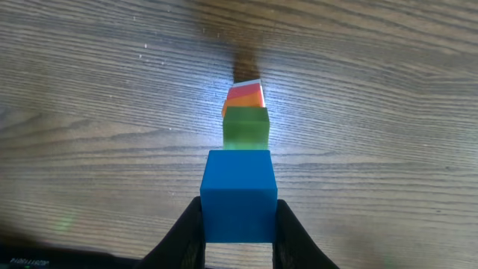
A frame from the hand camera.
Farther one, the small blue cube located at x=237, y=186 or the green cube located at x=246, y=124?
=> the green cube
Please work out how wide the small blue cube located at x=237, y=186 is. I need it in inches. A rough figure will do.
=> 1 inch
